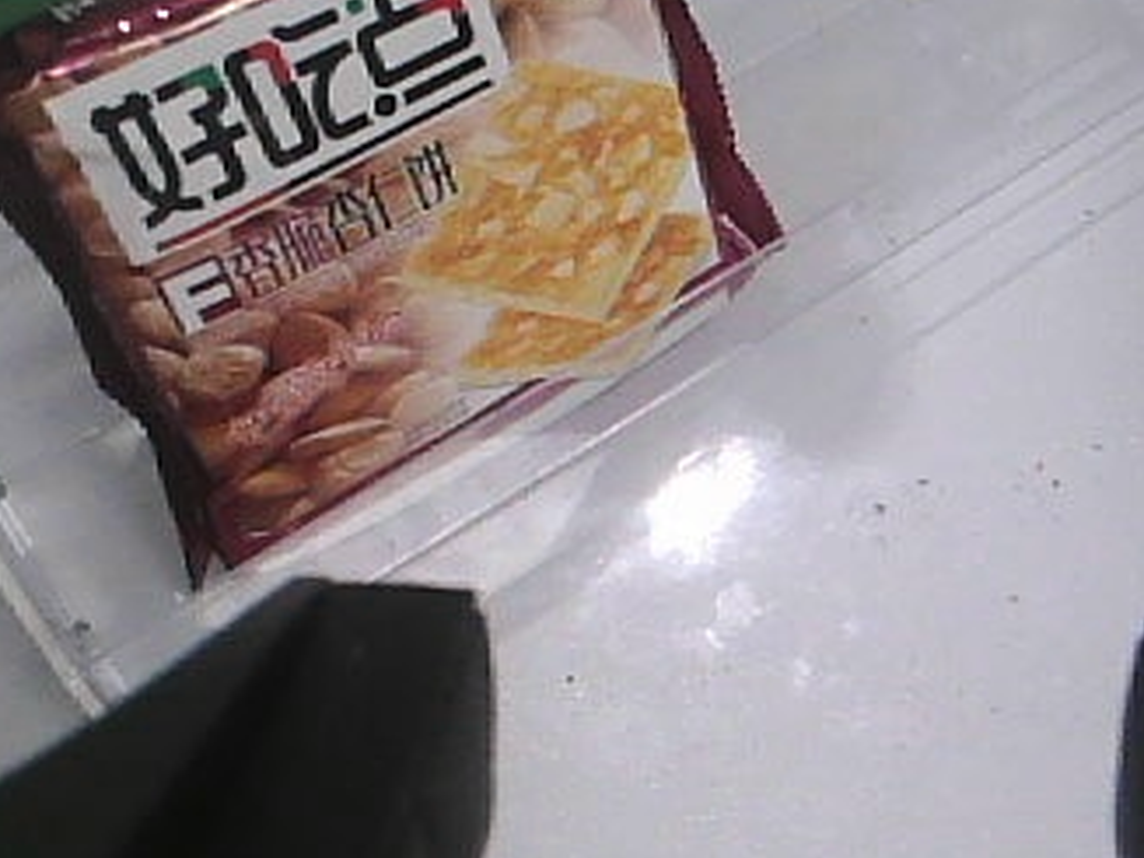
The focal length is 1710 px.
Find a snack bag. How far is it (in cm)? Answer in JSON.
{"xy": [383, 169], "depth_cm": 32.6}
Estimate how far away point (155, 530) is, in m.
0.376
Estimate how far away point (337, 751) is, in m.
0.096
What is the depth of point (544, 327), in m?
0.368
